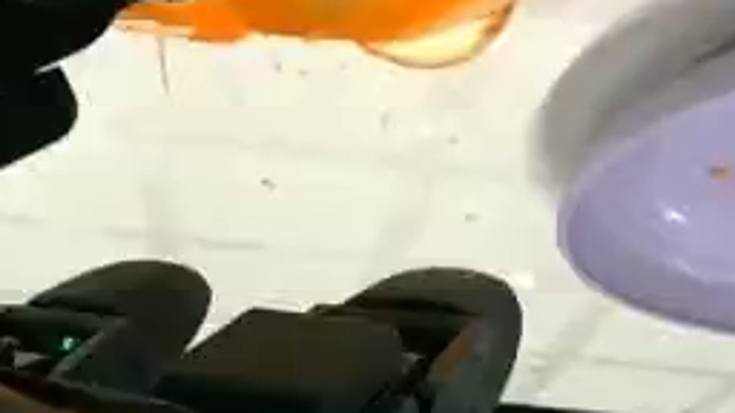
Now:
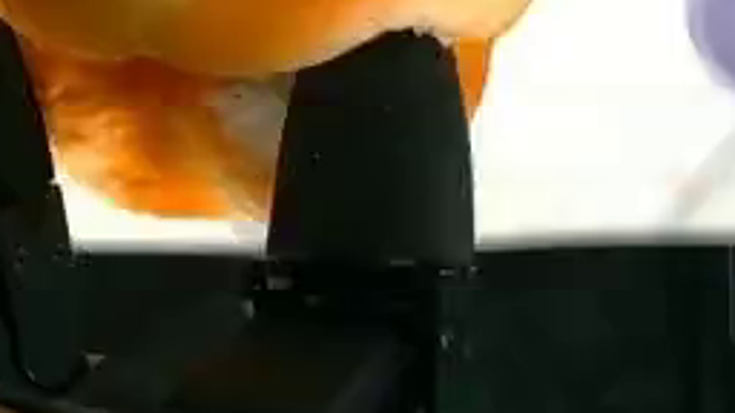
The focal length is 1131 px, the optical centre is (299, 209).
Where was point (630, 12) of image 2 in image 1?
[516, 223]
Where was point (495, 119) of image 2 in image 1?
hidden
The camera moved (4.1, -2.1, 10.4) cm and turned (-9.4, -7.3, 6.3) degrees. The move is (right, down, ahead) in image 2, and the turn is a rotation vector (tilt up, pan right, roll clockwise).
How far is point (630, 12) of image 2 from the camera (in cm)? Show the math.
In image 1: (516, 223)
Lens distortion: small
With the camera's turn undone = (516, 223) rotated by (9.4, 7.3, -6.3) degrees = (664, 0)
Shift in x = 664 - 630 = 34 px
Pixels from centre = 664 - 299 = 365 px
Depth = (focal length × move right - pixels from centre × move ahead) / shift = (1131 × 4.1 - 365 × 10.4) / 34 = (4637.1 - 3796) / 34 = 841.1 / 34 = 24.7 cm
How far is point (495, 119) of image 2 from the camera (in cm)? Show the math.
In image 1: hidden, so can't triangulate
Depth ≈ 31.6 cm
